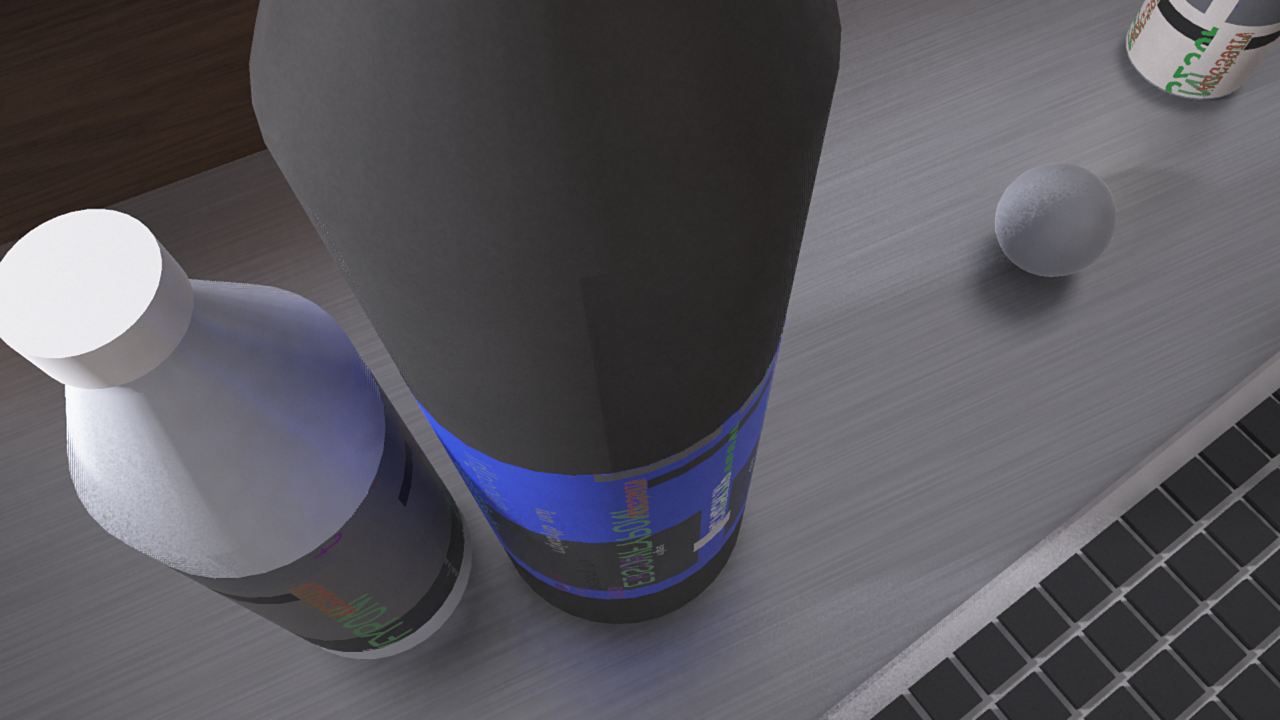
(1) From where this photo was taken, how far away is the bottle near x=236, y=438? [centimetres] Leave out the unit.
Solution: 20.2
(2) Who's farther from the camera here, the point at x=1013, y=694 or the ball near x=1055, y=219?
Solution: ball near x=1055, y=219
(3) Give the depth of the point at x=637, y=622 relative to the camera. [centimetres] Leave out the unit.
Solution: 33.9
(4) Compute the depth of the point at x=361, y=218 in camera coordinates. [centimetres] Leave out the unit.
Solution: 13.1
